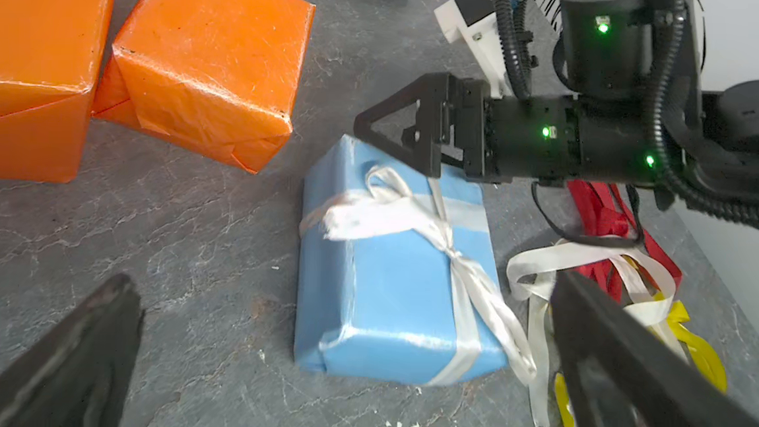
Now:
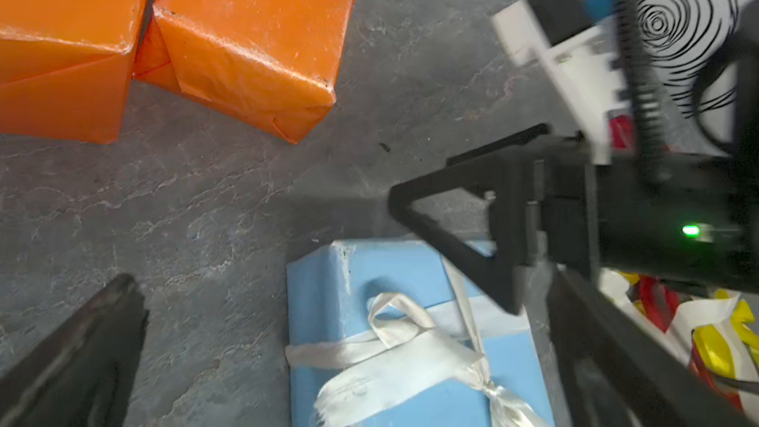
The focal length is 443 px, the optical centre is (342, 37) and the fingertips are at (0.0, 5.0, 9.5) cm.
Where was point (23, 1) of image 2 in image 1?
out of view
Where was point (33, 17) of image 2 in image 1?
out of view
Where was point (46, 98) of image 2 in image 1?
[4, 140]
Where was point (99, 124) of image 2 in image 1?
[57, 163]
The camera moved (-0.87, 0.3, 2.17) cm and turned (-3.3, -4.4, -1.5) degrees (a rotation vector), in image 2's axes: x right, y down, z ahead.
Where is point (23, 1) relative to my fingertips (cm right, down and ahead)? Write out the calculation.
Same point in image 1: out of view, so can't triangulate
Depth by eye ~ 21.9 cm
Right of the camera = (x - centre x) * depth / focal length = (23 - 342) * 21.9 / 443 = -15.8 cm
Down from the camera = (y - centre y) * depth / focal length = (1 - 37) * 21.9 / 443 = -1.8 cm
Offset = (right, down, depth) - fingertips = (-15.8, -1.8, 21.9) - (0.0, 5.0, 9.5) = (-15.8, -6.8, 12.4) cm
Is that point where the fingertips would close? no
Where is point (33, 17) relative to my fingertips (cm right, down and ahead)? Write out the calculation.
Same point in image 1: out of view, so can't triangulate
Depth by eye ~ 21.7 cm
Right of the camera = (x - centre x) * depth / focal length = (33 - 342) * 21.7 / 443 = -15.1 cm
Down from the camera = (y - centre y) * depth / focal length = (17 - 37) * 21.7 / 443 = -1.0 cm
Offset = (right, down, depth) - fingertips = (-15.1, -1.0, 21.7) - (0.0, 5.0, 9.5) = (-15.1, -6.0, 12.2) cm
Is that point where the fingertips would close? no
